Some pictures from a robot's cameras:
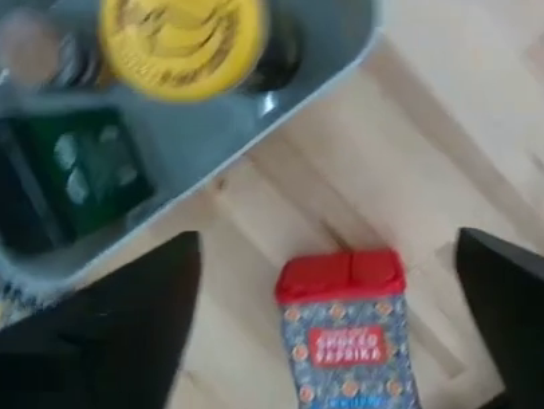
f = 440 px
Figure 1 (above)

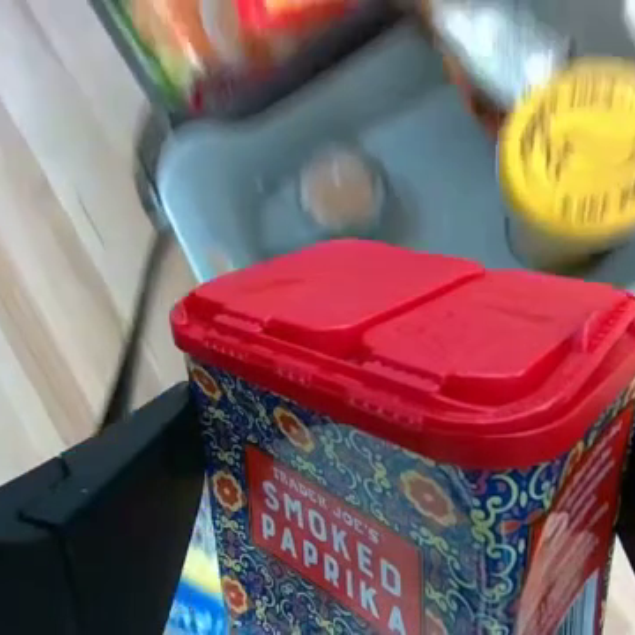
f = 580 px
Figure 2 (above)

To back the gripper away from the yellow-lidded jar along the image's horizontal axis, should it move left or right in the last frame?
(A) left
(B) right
A
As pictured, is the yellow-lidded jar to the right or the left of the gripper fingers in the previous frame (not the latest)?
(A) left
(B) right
A
